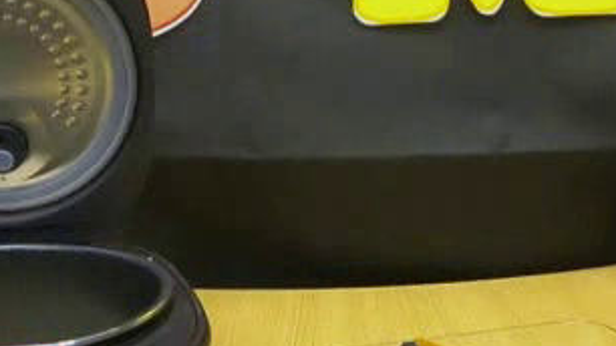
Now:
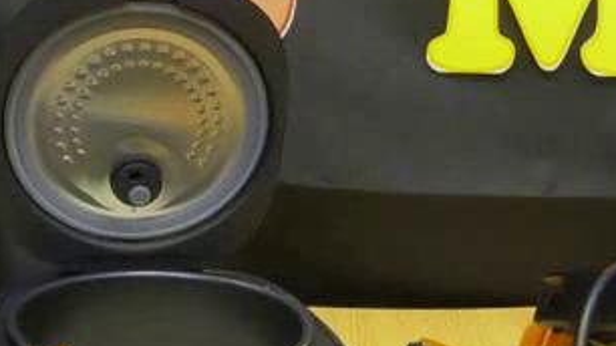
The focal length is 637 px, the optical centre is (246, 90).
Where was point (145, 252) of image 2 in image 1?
[17, 224]
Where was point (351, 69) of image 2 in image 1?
[275, 30]
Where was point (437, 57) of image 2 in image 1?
[365, 9]
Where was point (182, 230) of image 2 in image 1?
[56, 199]
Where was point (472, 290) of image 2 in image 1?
[427, 263]
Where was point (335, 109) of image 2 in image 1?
[260, 74]
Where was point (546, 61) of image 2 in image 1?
[485, 5]
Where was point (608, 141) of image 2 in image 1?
[562, 88]
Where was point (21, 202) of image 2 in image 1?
out of view
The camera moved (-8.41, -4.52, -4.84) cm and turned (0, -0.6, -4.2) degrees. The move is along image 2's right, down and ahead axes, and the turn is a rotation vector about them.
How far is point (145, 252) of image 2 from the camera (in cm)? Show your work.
In image 1: (17, 224)
Lens distortion: too large to triangulate
Depth ≈ 45.9 cm
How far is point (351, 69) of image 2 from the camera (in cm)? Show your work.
In image 1: (275, 30)
Lens distortion: too large to triangulate
Depth ≈ 77.5 cm
